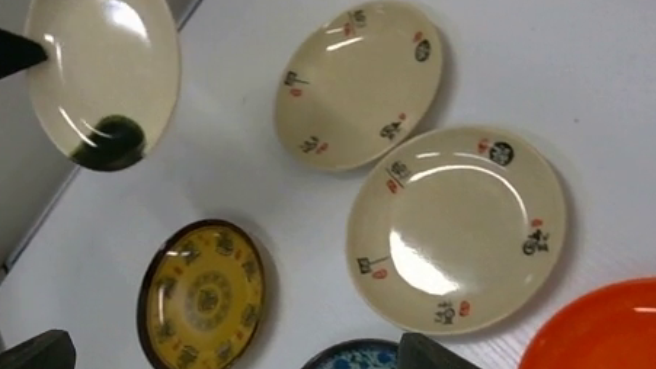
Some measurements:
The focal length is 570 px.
**Question:** Would a 20 cm advance of the TCP along its approach vector fall short of the orange plate @ [618, 358]? Write 1 for yes and 0 for no.
**Answer:** 0

**Question:** Would a 80 cm advance of the TCP along its approach vector fall short of the cream plate @ [357, 86]? Write 1 for yes and 0 for no.
**Answer:** 0

**Question:** Would a 20 cm advance of the TCP along its approach vector fall short of the yellow plate @ [202, 295]? Write 1 for yes and 0 for no.
**Answer:** 1

**Question:** What lateral offset do the fingertips have to make up to be aligned with the cream plate @ [357, 86]?
**Answer:** 9.0 cm to the right

**Question:** Relative to the gripper, how far over to the left or right is the orange plate @ [618, 358]?
**Answer:** 21.6 cm to the right

**Question:** What's the horizontal offset of the yellow plate @ [202, 295] from the tool tip in this view?
**Answer:** 4.4 cm to the left

